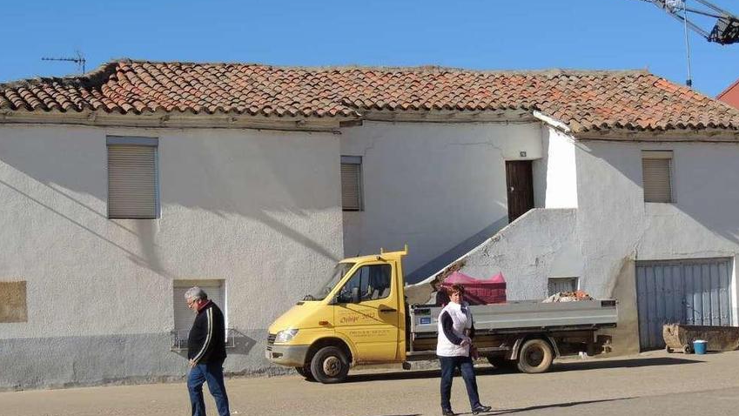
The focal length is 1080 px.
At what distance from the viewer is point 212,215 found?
19680mm

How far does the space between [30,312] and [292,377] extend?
4716 mm

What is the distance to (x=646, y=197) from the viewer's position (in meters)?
22.9

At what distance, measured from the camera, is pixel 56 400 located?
16.5m

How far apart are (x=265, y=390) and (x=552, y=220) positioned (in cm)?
756

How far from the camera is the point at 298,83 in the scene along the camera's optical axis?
22.8m

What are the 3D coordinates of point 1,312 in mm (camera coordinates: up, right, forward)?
(-1763, -6240, 18253)

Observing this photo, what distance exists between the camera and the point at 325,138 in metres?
20.6

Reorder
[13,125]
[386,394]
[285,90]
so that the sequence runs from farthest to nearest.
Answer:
[285,90] → [13,125] → [386,394]

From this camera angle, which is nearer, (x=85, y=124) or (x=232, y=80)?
(x=85, y=124)

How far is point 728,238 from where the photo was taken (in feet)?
76.5

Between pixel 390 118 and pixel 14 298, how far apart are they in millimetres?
8374

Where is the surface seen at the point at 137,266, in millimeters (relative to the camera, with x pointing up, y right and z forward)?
(-1045, -4134, 19163)

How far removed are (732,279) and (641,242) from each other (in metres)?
2.52

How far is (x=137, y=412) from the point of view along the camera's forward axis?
1456 cm

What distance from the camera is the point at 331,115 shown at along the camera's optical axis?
2013 centimetres

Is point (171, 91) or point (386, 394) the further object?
point (171, 91)

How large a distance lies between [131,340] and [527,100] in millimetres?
10132

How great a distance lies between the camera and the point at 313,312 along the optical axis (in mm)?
17549

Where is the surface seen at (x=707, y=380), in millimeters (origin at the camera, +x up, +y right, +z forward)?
(-2640, 5161, 16491)

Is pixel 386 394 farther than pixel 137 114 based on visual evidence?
No

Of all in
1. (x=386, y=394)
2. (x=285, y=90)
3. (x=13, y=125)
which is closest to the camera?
(x=386, y=394)

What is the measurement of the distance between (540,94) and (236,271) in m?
8.53
